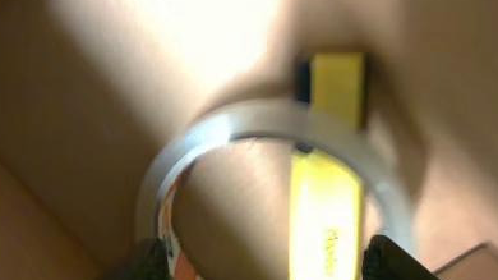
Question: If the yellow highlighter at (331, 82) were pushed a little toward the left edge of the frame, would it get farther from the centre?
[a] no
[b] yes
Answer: [a] no

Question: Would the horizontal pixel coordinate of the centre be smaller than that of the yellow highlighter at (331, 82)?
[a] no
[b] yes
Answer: [b] yes

